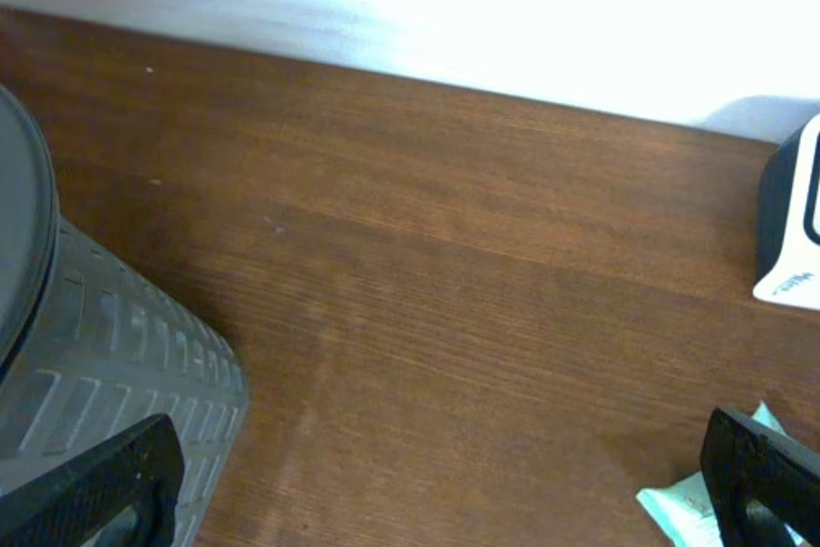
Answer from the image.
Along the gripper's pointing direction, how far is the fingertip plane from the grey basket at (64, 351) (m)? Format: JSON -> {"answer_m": 0.076}
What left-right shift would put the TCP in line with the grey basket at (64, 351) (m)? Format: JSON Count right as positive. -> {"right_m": -0.130}
